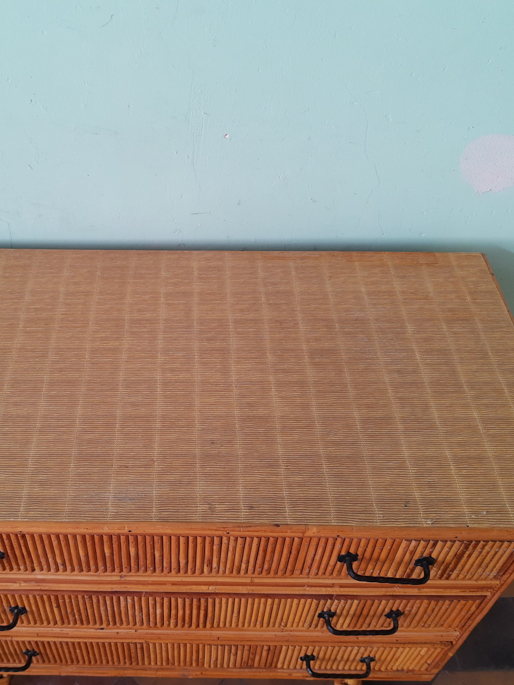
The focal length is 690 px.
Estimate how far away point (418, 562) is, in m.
0.928
